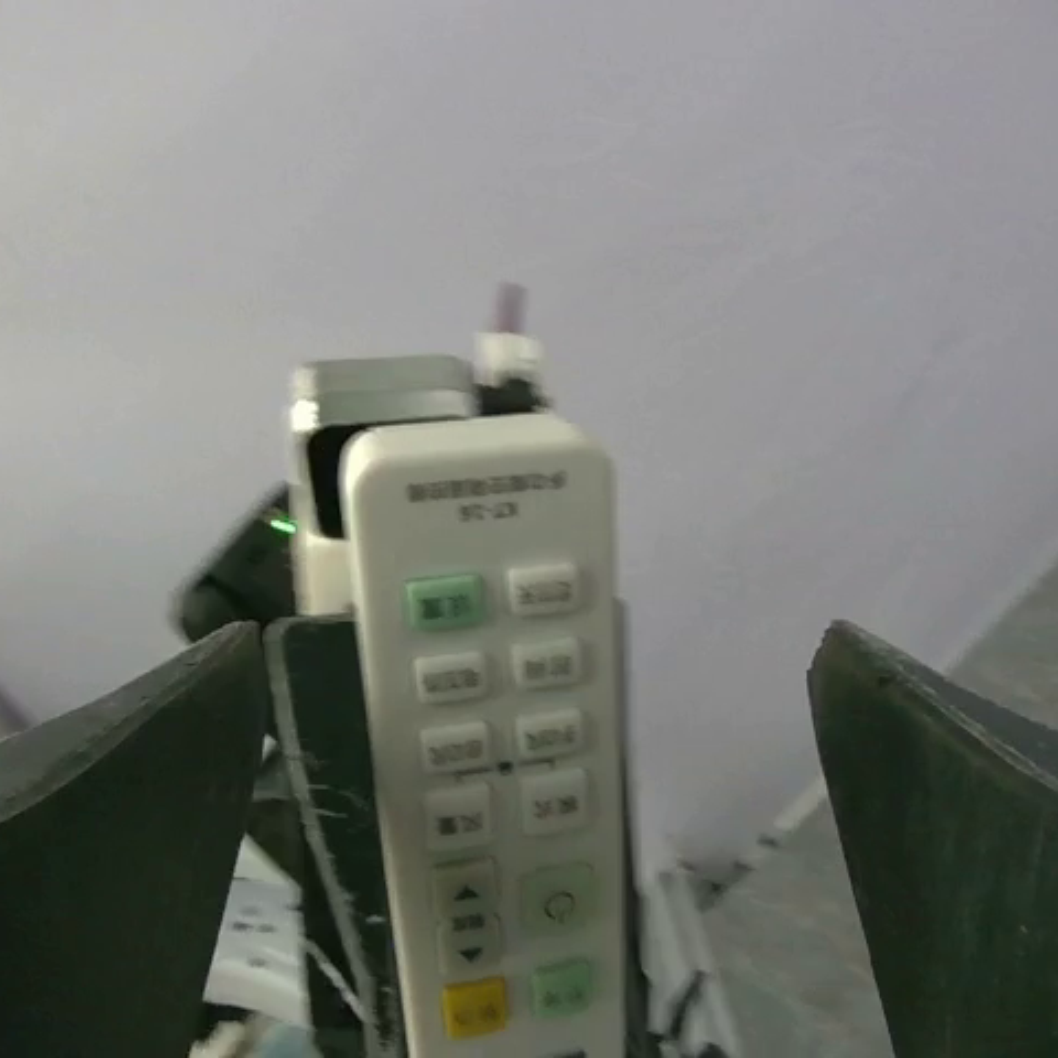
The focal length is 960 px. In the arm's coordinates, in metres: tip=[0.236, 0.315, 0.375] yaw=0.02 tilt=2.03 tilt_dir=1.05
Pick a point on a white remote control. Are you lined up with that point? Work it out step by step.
White remote control: pixel (479, 494)
Going straight down, the gripper lands: below the image
Gap right in the image ≈ 0.010 m
Gap up in the image ≈ -0.003 m
Image right, in the arm's axes = (cos(yaw), sin(yaw)) = (cos(0.02), sin(0.02)) = (1.000, 0.020)
Image up, in the arm's axes = (-sin(yaw), cos(yaw)) = (-0.020, 1.000)
Move = gap right * image right + gap up * image up = 0.010 * (1.000, 0.020) + (-0.003) * (-0.020, 1.000) = (0.010, -0.003) m
New position = tip + move = (0.236, 0.315) + (0.010, -0.003) = (0.246, 0.312) m
Distance to move = sqrt(0.010^2 + (-0.003)^2) = 0.010 m
Lined up (within 0.02 m)? 0.010 < 0.02, so yes
